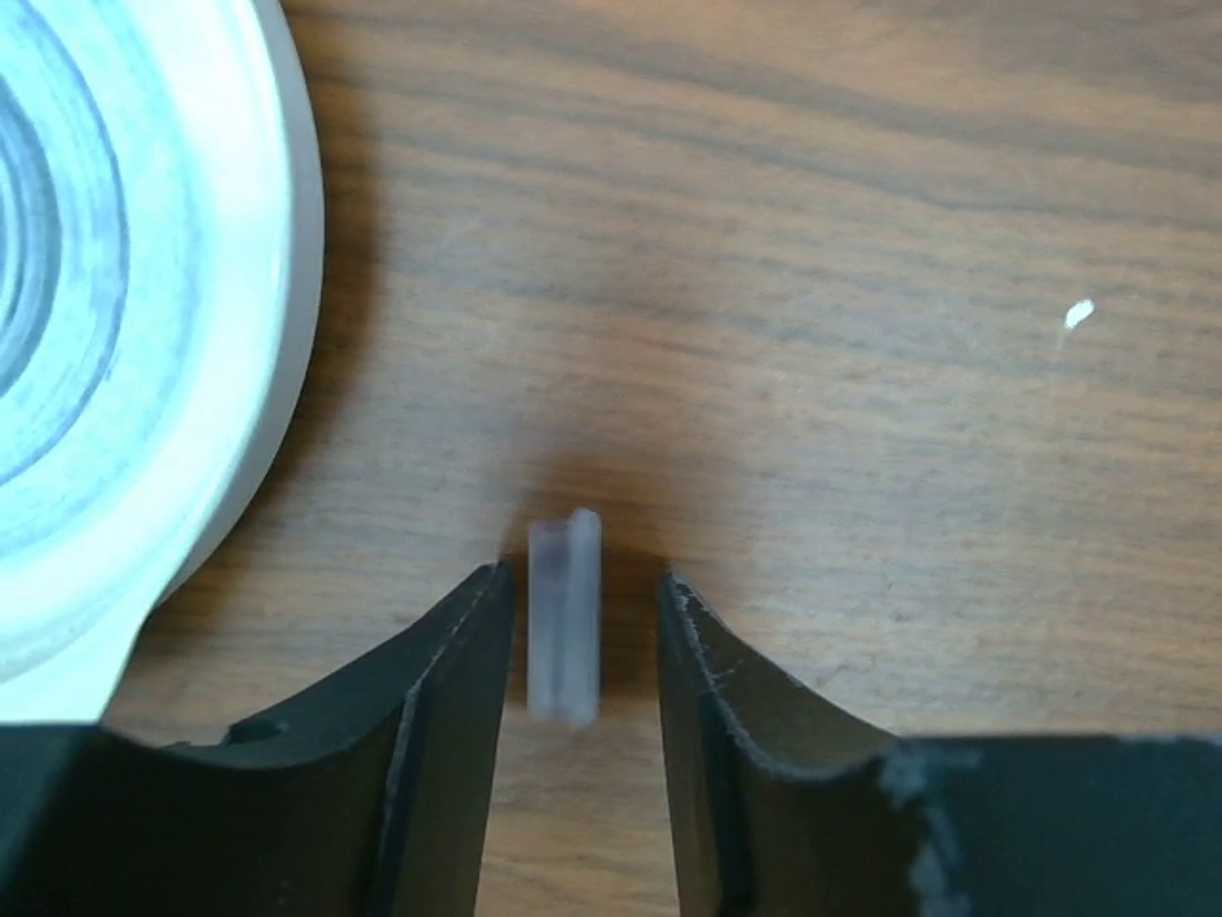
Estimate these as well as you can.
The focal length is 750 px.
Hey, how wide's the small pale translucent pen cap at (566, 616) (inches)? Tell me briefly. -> I'd estimate 0.6 inches.
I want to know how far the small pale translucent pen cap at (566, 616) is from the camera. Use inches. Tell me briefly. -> The depth is 6.0 inches.
